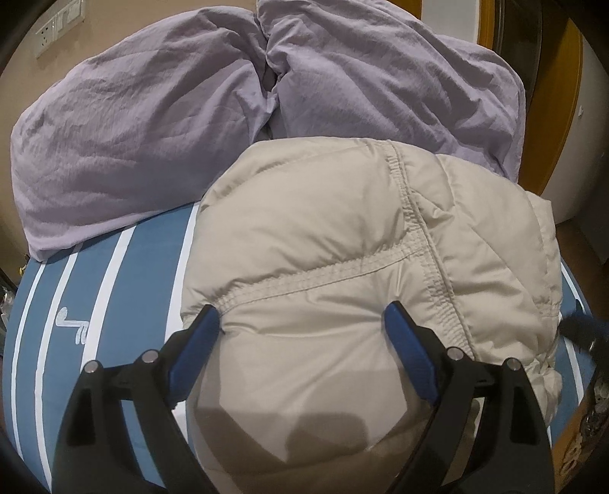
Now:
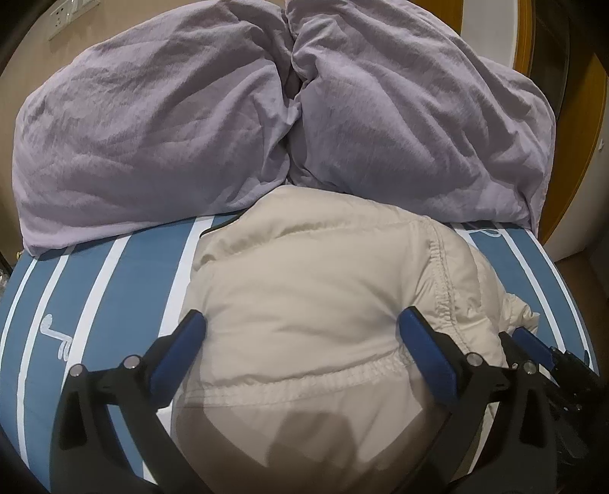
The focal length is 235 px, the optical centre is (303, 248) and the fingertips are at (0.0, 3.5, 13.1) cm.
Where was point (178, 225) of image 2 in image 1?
[179, 211]
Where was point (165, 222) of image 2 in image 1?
[167, 210]
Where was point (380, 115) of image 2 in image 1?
[346, 97]
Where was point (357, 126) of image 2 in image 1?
[326, 109]
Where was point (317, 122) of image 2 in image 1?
[292, 109]
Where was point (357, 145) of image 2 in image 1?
[328, 124]
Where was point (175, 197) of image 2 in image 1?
[174, 185]
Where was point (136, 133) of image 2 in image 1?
[137, 132]
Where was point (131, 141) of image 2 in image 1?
[134, 140]
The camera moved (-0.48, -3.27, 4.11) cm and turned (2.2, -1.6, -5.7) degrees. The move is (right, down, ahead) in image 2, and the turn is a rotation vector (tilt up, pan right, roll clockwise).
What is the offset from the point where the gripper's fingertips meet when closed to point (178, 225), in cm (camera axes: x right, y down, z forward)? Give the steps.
In image 1: (179, 211)
Lens distortion: too large to triangulate
Depth by eye ≈ 29.7 cm
Right of the camera ≈ -17.7 cm
Down from the camera ≈ -3.2 cm
Offset = (right, down, depth) − fingertips = (-17.7, -3.2, 29.7) − (0.0, 3.5, 13.1) = (-17.7, -6.7, 16.6) cm
Would closing now pinch that exact spot? no
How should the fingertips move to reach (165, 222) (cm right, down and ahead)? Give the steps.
In image 1: (167, 210)
Lens distortion: too large to triangulate
Depth by eye ≈ 29.4 cm
Right of the camera ≈ -19.8 cm
Down from the camera ≈ -3.7 cm
Offset = (right, down, depth) − fingertips = (-19.8, -3.7, 29.4) − (0.0, 3.5, 13.1) = (-19.8, -7.2, 16.3) cm
Would closing now pinch that exact spot? no
